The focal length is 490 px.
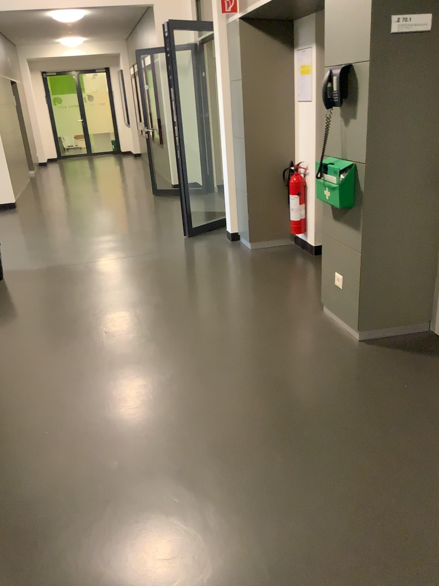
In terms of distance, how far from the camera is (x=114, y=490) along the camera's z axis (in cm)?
202

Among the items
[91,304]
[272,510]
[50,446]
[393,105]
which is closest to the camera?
[272,510]

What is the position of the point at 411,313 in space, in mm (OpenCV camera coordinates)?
(1199, 168, 3021)

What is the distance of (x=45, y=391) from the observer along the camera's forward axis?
9.01ft

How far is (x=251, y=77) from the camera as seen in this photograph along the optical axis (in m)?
4.39

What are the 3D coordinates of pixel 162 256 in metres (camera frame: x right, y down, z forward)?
(-0.57, -0.31, 4.96)

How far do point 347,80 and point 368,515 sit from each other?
2.16 metres

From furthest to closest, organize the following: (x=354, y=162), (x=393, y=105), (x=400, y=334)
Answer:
(x=400, y=334)
(x=354, y=162)
(x=393, y=105)

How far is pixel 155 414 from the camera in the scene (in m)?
2.49

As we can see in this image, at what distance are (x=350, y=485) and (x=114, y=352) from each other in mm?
1715

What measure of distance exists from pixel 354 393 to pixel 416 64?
1725 millimetres

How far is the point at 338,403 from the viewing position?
2.46 meters

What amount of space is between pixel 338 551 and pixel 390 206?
1.82 meters

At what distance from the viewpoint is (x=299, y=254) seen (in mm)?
4773

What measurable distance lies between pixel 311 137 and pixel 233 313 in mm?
1875

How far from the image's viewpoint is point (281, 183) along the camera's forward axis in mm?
4832

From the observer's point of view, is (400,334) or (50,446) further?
(400,334)

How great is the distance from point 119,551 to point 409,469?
1.19 metres

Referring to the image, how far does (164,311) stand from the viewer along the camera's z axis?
3.68m

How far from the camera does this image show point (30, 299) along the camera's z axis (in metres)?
4.10

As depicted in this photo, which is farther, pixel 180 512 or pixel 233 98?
pixel 233 98

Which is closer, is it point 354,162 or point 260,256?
point 354,162

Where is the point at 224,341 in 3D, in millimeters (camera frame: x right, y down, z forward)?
(36, 356, 3180)
